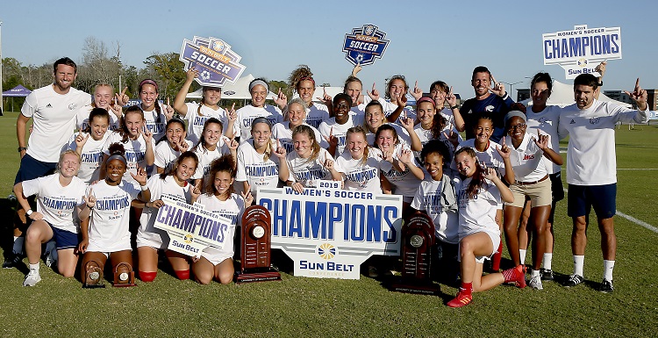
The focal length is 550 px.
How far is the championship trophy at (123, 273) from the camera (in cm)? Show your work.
Opposite edges: (124, 262), (124, 287)
Real span: about 24.1 cm
Span in the image = 287 - 262 = 25 px
Distance = focal length * real span / span in the image = 550 * 24.1 / 25 = 530.2 cm
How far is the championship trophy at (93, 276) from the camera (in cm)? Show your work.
Opposite edges: (93, 261), (93, 288)
Real span: about 26.4 cm
Span in the image = 288 - 261 = 27 px
Distance = focal length * real span / span in the image = 550 * 26.4 / 27 = 537.8 cm
